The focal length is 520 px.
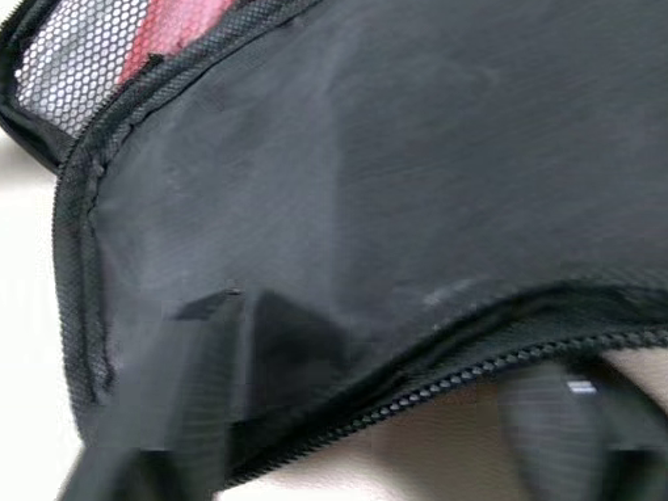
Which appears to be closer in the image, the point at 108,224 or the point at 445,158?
the point at 445,158

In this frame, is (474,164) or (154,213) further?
(154,213)

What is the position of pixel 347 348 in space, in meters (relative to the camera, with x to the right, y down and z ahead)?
(0.002, 0.017, 0.092)

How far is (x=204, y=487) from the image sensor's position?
0.069 meters

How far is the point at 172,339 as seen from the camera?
0.247 feet

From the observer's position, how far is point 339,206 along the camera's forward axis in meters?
0.103

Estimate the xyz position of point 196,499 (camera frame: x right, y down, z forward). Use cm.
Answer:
(-1.8, 3.3, 6.7)

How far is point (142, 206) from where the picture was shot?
13.2 centimetres

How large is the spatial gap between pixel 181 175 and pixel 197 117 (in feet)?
0.058

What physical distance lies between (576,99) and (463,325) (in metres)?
0.044

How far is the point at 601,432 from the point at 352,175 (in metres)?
0.062

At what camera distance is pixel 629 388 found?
69 millimetres

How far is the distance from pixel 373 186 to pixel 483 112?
2.4 cm

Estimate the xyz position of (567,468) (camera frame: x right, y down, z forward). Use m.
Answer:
(0.031, 0.029, 0.071)

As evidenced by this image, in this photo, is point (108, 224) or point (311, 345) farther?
point (108, 224)

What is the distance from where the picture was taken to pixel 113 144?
0.141 metres

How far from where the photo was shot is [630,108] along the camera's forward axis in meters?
0.086

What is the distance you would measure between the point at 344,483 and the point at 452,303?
0.169 ft

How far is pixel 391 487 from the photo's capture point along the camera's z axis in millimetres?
106

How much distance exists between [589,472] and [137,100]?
136 mm

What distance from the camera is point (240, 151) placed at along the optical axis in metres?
0.128
